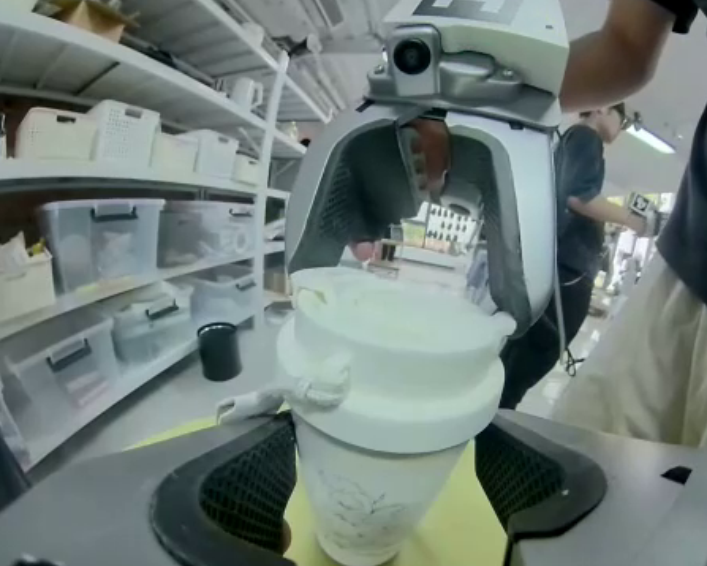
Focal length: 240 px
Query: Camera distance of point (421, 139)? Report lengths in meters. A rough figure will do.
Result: 0.13 m
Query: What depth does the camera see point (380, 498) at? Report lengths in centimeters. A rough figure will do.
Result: 6 cm
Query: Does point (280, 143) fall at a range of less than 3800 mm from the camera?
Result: yes
